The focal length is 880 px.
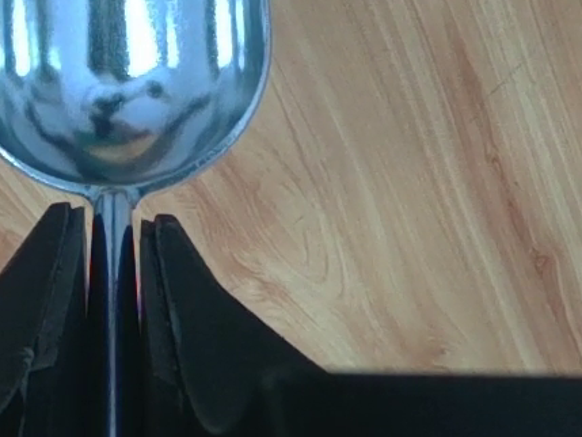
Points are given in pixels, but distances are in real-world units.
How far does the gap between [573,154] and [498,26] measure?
2.54 inches

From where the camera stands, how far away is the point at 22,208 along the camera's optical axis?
13.10 inches

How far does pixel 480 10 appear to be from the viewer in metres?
0.325

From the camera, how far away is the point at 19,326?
0.087 metres

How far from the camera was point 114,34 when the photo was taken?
0.350ft

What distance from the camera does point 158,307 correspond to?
0.096 m

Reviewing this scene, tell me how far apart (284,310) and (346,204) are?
0.055 metres

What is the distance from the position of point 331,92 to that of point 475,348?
140 mm

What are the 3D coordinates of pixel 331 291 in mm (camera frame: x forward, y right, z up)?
(378, 15, -29)

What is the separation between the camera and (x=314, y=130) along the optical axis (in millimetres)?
339

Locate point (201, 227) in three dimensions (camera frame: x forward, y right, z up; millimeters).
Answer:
(352, -36, -3)

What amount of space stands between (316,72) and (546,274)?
13.7cm

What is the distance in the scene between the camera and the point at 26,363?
77 millimetres

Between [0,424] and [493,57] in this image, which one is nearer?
[0,424]

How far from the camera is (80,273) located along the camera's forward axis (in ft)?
0.347

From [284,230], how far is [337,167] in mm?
34

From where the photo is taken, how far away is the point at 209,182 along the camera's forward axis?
0.342 metres

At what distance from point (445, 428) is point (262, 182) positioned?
1.021ft

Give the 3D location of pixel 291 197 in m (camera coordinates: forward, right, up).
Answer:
(0.352, -0.001, 0.009)

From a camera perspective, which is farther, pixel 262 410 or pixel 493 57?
pixel 493 57
